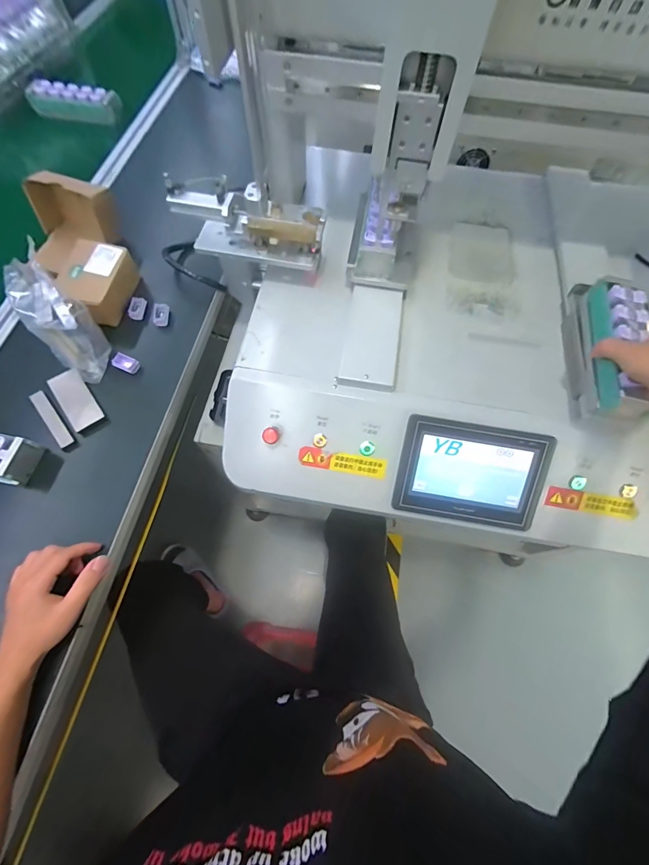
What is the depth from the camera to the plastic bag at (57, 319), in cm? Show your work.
Edge pixels: (11, 261), (102, 377)
Physical size across the line of sight ≈ 21.4 cm
Size in pixels = sqrt((102 - 11)^2 + (377 - 261)^2) = 147 px
Focal length ≈ 360 px
Depth = focal length * physical size / size in pixels = 360 * 21.4 / 147 = 52.4 cm
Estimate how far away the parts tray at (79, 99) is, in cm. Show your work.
Edge pixels: (24, 95), (121, 109)
Physical size across the line of sight ≈ 22.7 cm
Size in pixels = sqrt((121 - 24)^2 + (109 - 95)^2) = 98 px
Depth = focal length * physical size / size in pixels = 360 * 22.7 / 98 = 83.4 cm
